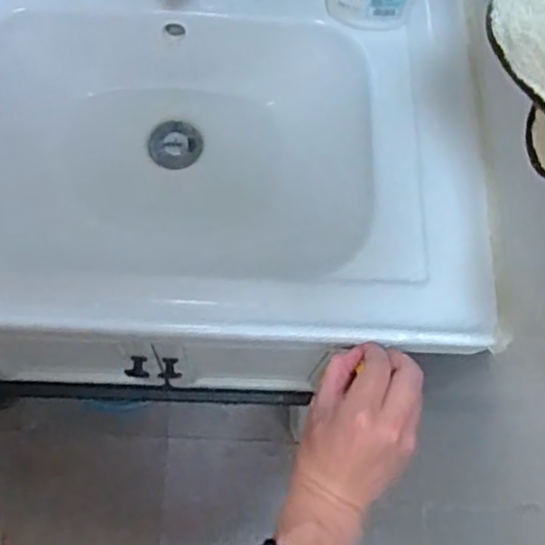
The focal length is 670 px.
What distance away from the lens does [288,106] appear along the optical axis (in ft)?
2.45

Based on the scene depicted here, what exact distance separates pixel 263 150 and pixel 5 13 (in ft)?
1.04

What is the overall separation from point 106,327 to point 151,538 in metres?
0.86

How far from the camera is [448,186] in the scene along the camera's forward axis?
25.71 inches

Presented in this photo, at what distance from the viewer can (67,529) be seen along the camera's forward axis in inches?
51.26

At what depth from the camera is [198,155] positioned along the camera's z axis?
2.541ft

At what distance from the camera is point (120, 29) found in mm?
713

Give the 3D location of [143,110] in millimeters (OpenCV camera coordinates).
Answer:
(-153, -191, 767)

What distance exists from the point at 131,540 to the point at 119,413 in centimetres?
23.8

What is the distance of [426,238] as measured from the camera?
0.64 metres

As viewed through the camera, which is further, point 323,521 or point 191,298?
point 191,298

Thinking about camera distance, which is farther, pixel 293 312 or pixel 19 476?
pixel 19 476

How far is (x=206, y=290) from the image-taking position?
1.921 ft

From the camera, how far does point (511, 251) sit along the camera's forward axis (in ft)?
1.93

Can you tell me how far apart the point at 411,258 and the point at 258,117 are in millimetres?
257

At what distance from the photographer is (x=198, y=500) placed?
1.32m

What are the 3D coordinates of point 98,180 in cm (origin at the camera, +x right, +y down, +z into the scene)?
(-20.1, -10.6, 75.3)

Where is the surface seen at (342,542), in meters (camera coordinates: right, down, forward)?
(0.051, 0.200, 0.516)

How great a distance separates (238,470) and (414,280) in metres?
0.83

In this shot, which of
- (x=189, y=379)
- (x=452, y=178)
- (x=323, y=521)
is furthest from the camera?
(x=189, y=379)

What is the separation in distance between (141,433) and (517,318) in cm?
96.3

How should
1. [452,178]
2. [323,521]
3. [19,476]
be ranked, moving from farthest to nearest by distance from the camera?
[19,476] → [452,178] → [323,521]

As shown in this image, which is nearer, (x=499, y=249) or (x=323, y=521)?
(x=323, y=521)
